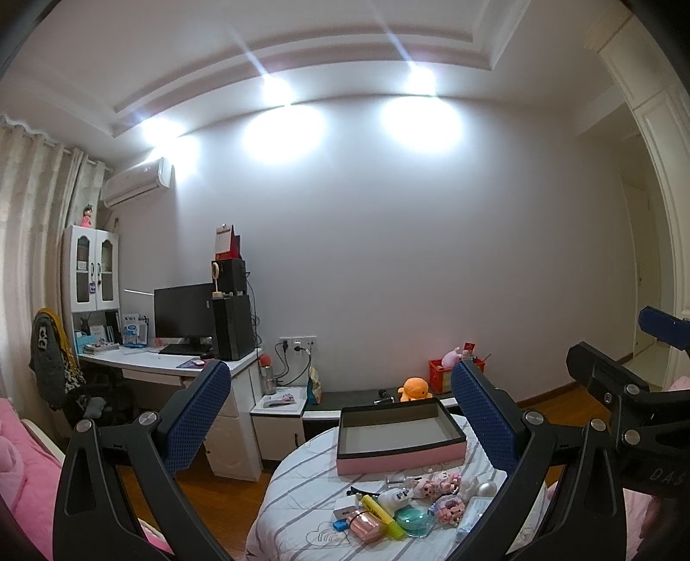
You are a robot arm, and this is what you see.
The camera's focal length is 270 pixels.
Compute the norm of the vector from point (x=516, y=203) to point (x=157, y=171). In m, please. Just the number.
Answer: 2.84
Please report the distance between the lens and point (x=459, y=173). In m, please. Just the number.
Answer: 1.66
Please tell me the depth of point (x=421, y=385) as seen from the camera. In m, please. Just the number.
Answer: 1.37
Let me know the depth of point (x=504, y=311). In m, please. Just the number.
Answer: 1.63
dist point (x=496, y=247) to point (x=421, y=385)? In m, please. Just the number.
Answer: 1.09
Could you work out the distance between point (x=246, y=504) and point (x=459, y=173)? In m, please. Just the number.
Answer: 2.48
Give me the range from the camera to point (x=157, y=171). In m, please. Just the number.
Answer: 1.64
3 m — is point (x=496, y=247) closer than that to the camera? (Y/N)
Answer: Y
